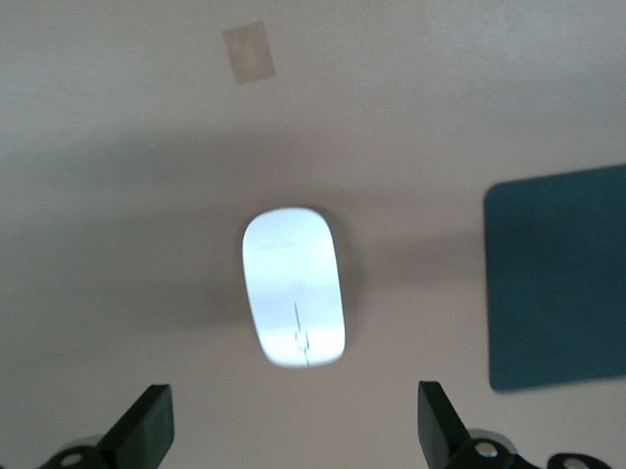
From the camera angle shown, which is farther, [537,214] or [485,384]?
[485,384]

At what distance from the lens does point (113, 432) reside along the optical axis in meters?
0.118

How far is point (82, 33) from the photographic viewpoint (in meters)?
0.233

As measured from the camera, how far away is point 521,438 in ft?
1.030

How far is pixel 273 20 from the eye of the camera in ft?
0.751

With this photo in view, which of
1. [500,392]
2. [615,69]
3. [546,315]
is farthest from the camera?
[500,392]

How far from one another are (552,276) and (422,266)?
0.088 m

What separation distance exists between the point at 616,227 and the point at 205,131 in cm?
26.6

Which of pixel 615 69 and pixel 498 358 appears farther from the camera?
pixel 498 358

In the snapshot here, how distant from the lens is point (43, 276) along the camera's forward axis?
11.02 inches

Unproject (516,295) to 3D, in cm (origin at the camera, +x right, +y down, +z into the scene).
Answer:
(13.8, 4.1, 27.7)

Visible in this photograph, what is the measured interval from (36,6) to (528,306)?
1.145 feet

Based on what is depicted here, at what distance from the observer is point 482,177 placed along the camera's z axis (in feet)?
0.831

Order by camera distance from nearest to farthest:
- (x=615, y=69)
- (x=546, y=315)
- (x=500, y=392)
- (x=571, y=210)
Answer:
(x=615, y=69) → (x=571, y=210) → (x=546, y=315) → (x=500, y=392)

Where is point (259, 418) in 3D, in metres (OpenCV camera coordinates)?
(-0.040, 0.139, 0.313)

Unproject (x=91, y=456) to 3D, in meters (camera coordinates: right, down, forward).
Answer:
(-0.057, 0.057, 0.106)

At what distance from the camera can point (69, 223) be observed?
0.268 metres

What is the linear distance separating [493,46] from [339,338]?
201mm

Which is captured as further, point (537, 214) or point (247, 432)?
point (247, 432)

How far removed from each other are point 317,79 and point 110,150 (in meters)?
0.131

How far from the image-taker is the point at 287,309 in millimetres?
271

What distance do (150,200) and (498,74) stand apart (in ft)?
0.729

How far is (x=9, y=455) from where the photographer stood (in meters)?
0.329
